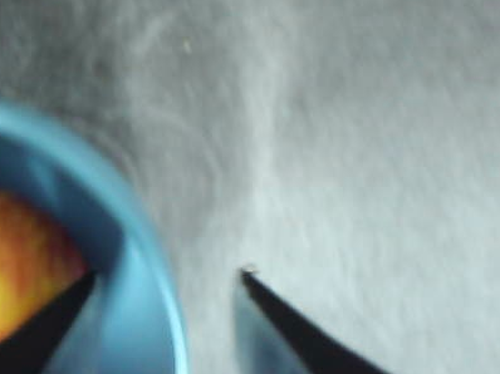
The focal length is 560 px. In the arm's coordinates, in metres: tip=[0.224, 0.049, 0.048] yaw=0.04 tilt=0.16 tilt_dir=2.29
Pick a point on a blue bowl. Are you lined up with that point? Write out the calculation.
Blue bowl: at (145, 315)
Where the gripper would land: (171, 284)
Offset right in the picture ≈ -0.009 m
Offset up in the picture ≈ -0.014 m
Picture right, in the arm's axes = (cos(yaw), sin(yaw)) = (cos(0.04), sin(0.04)) = (0.999, 0.040)
Picture up, in the arm's axes = (-sin(yaw), cos(yaw)) = (-0.040, 0.999)
Move = offset right · picture right + offset up · picture up = -0.009 · (0.999, 0.040) + (-0.014) · (-0.040, 0.999) = (-0.008, -0.014) m
New position = tip + move = (0.224, 0.049) + (-0.008, -0.014) = (0.216, 0.035) m
Length of the move = √((-0.008)² + (-0.014)²) = 0.016 m
Lined up (within 0.02 m)? 0.016 < 0.02, so yes
